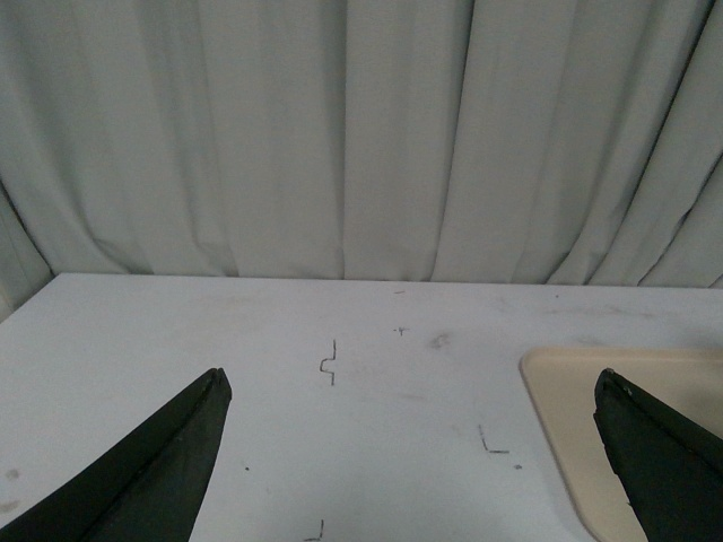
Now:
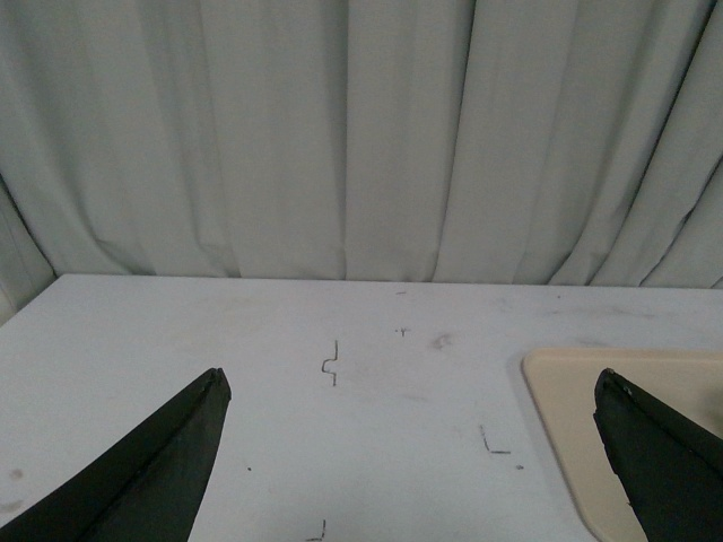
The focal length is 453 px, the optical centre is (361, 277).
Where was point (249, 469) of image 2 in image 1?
[247, 469]
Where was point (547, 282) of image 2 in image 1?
[545, 282]
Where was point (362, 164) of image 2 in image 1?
[360, 163]
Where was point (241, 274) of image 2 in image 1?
[239, 274]
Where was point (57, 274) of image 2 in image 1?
[54, 273]
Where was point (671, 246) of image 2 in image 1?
[670, 245]
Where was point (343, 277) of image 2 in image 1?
[342, 276]
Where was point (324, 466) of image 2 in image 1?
[323, 466]
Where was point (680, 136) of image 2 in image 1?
[679, 135]
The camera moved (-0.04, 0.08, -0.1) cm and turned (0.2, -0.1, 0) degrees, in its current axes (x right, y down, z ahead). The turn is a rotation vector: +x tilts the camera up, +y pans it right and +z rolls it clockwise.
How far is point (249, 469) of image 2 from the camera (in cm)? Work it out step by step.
Match in image 1: (247, 469)
Lens distortion: small
Without the rotation = (247, 469) rotated by (-0.2, 0.1, 0) degrees = (248, 471)
Parallax in y = 471 - 469 = 2 px, too small to triangulate
Depth by eye ≈ 36.8 cm
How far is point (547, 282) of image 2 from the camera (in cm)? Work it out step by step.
Match in image 1: (545, 282)
Lens distortion: small
Without the rotation = (545, 282) rotated by (-0.2, 0.1, 0) degrees = (546, 284)
Parallax in y = 284 - 282 = 2 px, too small to triangulate
Depth by eye ≈ 61.9 cm
